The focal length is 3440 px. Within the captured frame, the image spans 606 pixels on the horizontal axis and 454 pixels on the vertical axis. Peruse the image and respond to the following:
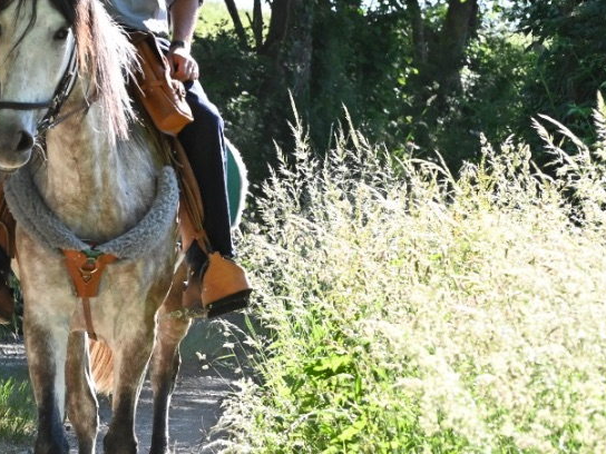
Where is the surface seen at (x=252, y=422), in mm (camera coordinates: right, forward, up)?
(-192, 13024, -739)

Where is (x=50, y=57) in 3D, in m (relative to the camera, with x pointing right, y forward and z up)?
(-0.88, 11.94, 0.59)

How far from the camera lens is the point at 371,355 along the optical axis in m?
12.2

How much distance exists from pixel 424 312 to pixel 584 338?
2128 millimetres

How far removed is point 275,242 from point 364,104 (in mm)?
37330

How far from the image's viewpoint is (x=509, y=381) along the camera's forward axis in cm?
802

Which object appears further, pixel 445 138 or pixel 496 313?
pixel 445 138

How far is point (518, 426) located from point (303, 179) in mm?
9178

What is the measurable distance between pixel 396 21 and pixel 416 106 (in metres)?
3.76

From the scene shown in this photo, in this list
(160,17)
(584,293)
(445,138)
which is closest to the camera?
(584,293)

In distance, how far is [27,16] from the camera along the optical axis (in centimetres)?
1200

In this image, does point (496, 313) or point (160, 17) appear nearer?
point (496, 313)

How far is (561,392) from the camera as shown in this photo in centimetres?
791

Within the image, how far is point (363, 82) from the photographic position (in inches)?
2194

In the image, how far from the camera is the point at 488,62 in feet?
185

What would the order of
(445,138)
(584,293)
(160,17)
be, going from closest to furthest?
(584,293) → (160,17) → (445,138)

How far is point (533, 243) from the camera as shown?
32.3ft

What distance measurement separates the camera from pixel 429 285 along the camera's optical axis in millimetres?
11420

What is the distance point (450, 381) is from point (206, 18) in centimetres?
5385

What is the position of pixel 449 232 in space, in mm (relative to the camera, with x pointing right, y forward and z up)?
(533, 12555, -18)

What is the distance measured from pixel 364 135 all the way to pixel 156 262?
36599 mm

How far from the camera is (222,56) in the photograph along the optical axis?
2125 inches

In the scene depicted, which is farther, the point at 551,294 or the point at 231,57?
the point at 231,57
